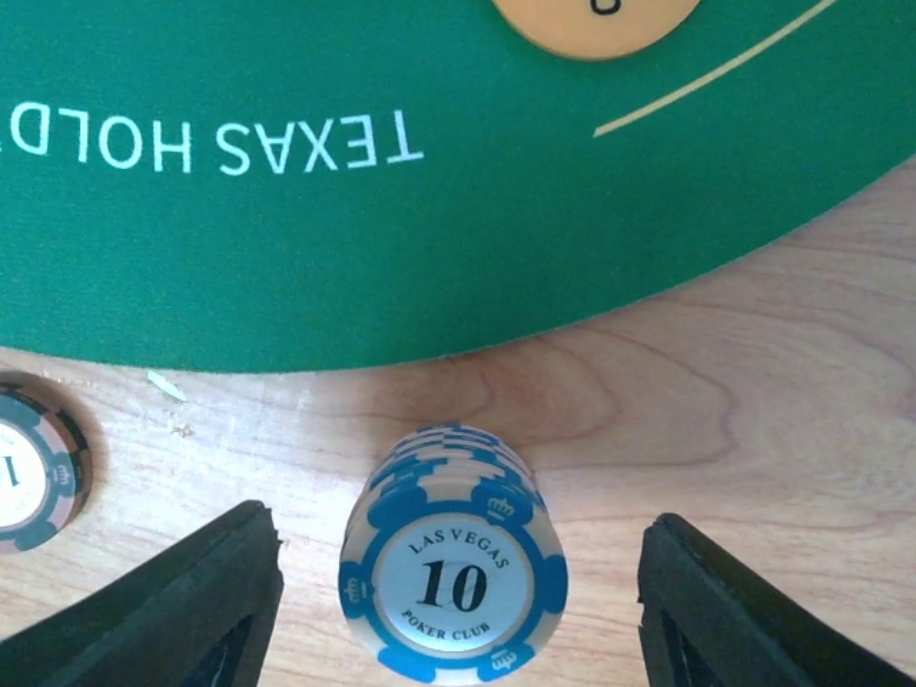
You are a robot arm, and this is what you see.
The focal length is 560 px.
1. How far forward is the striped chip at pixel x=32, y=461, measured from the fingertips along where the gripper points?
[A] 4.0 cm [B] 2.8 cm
B
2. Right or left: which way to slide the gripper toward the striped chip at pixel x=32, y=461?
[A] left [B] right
A
